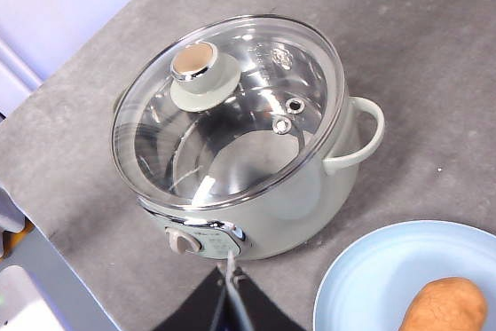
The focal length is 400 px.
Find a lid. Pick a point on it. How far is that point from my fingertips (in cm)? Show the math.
Where the fingertips would meet: pixel (227, 274), depth ≈ 13.4 cm
Lid: pixel (227, 112), depth ≈ 49.0 cm
Forward = object depth − fingertip depth = 49.0 − 13.4 = 35.6 cm
Right of the fingertips ≈ 0.0 cm
Down from the fingertips ≈ -13.1 cm
Total distance = √(forward² + right² + down²) = √(35.6² + 0.0² + (-13.1)²) = 37.9 cm
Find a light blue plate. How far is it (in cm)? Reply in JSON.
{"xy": [369, 287], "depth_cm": 38.4}
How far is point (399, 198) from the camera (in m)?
0.424
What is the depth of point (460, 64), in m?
0.478
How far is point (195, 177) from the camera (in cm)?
49.2
